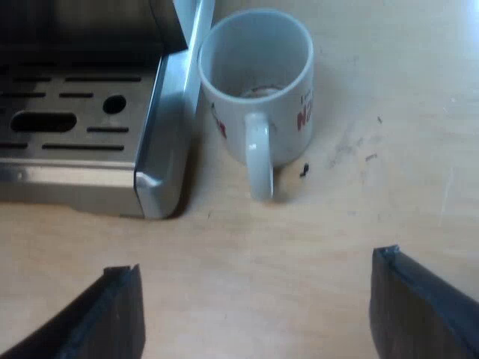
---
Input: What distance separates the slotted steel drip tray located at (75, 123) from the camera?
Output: Somewhere near 14.6 inches.
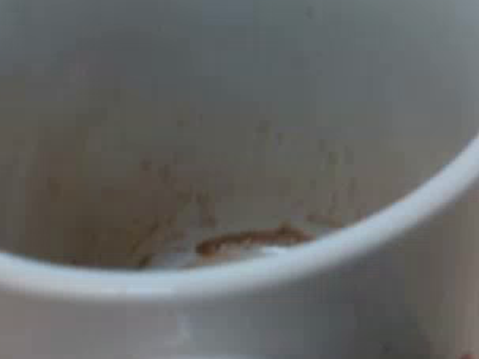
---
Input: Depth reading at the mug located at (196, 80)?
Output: 6.6 inches.
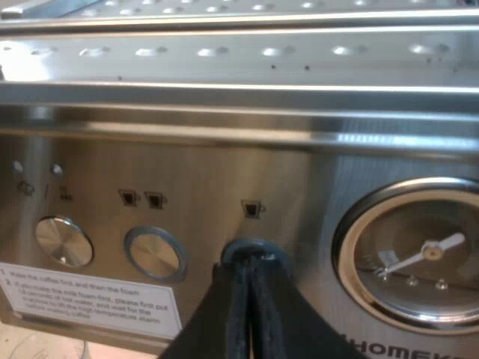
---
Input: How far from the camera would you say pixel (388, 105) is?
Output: Somewhere near 3.5 inches.
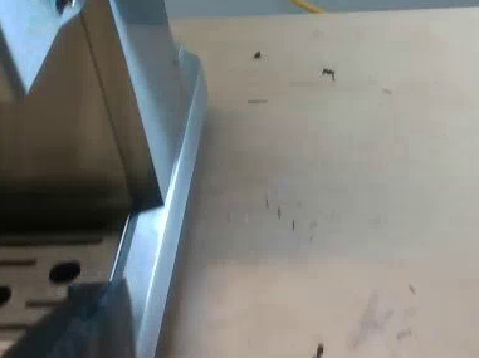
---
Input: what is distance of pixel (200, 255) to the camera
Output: Pixel (200, 255) sits about 21.8 inches away.
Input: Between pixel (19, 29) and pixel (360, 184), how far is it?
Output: They're about 13.0 inches apart.
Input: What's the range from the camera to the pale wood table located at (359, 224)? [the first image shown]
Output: 14.1 inches, roughly.
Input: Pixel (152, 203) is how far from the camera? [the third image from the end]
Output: 7.1 inches, roughly.
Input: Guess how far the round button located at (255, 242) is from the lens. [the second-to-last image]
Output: Its depth is about 4.7 inches.
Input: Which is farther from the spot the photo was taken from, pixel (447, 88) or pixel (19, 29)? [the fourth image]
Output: pixel (447, 88)
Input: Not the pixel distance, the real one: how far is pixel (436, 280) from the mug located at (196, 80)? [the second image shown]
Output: Around 3.0 inches.
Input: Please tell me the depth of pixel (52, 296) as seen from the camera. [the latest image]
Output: Maybe 18.4 inches.
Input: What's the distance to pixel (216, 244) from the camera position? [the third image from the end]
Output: The depth is 7.5 inches.
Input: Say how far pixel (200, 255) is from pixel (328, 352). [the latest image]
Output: Best guess: 4.8 inches.
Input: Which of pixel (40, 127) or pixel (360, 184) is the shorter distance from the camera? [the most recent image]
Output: Pixel (40, 127).
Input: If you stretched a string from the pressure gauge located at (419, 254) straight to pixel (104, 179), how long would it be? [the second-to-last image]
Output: Around 3.2 inches, point to point.
